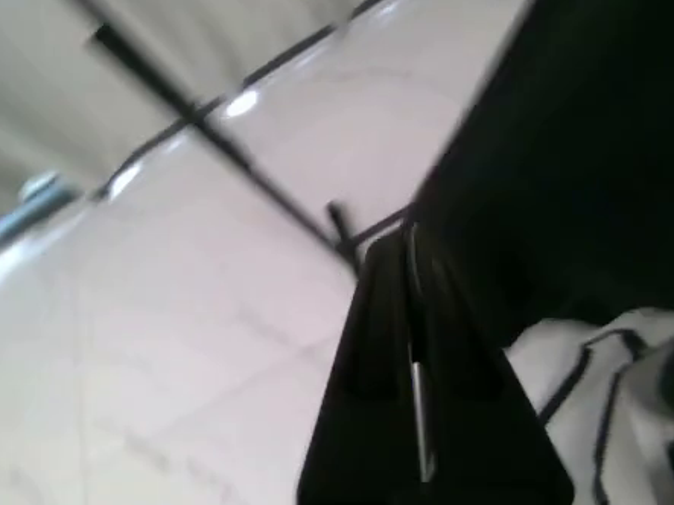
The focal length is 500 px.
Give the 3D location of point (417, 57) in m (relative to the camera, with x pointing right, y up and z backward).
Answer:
(0.220, 0.532, -1.343)

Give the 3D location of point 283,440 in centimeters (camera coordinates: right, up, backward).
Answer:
(-11.2, -39.7, -104.0)

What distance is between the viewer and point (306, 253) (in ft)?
4.02

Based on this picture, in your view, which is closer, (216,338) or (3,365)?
(216,338)

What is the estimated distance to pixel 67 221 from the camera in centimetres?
165.5

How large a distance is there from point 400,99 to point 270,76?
459 mm

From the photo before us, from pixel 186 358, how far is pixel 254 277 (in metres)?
0.26

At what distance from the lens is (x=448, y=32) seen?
1333 mm

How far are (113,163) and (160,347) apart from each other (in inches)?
25.86

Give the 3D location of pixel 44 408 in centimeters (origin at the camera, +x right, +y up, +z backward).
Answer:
(-78.9, -42.3, -135.7)

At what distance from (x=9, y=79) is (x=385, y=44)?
3.272 feet

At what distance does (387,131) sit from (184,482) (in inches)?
37.85

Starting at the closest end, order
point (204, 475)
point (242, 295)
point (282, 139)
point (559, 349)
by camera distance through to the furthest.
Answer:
1. point (559, 349)
2. point (204, 475)
3. point (242, 295)
4. point (282, 139)

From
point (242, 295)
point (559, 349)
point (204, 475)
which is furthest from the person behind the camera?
point (242, 295)

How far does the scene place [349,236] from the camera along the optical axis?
1.19 m

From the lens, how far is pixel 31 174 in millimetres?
1569

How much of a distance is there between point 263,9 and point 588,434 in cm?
131.9

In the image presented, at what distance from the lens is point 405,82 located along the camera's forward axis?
52.10 inches

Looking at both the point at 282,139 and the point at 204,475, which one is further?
the point at 282,139

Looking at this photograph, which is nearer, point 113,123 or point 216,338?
point 216,338

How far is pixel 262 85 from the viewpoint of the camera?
1535 mm

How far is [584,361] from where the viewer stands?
842mm

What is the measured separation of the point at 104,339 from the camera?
138.2 cm
